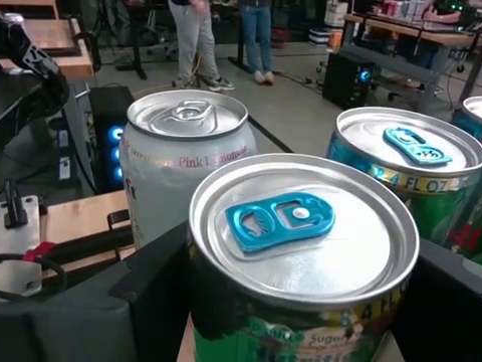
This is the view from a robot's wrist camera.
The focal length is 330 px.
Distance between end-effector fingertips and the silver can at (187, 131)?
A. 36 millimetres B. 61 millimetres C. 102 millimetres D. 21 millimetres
B.

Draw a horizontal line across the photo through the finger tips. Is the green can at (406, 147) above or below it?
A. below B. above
B.

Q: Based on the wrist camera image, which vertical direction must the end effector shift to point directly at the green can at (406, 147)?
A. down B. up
B.

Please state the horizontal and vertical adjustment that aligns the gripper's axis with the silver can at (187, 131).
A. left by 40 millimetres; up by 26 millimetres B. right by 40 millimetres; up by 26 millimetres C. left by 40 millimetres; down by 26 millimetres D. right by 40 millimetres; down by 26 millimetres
A.

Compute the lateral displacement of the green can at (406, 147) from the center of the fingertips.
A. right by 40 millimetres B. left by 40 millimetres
A.

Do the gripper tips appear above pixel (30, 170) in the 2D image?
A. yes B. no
B.

